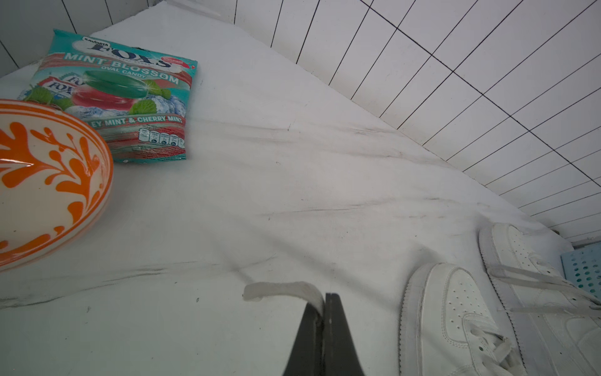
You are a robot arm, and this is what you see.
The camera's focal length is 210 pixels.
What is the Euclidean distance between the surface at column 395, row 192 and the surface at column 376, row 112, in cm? 16.7 centimeters
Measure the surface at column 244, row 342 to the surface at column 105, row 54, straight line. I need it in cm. 31.4 centimeters
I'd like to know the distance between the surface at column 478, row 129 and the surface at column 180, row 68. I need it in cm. 53.0 centimeters
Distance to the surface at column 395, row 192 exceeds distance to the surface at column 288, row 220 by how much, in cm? 10.9 centimeters
